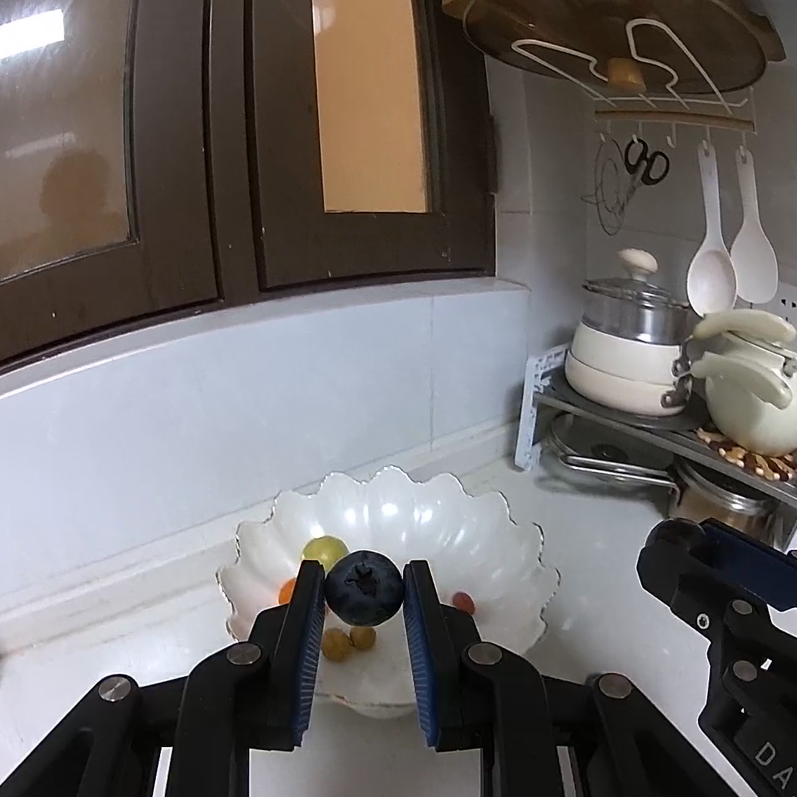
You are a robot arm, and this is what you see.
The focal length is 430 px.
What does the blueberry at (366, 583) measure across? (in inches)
0.9 in
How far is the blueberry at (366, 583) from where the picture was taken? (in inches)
4.6 in
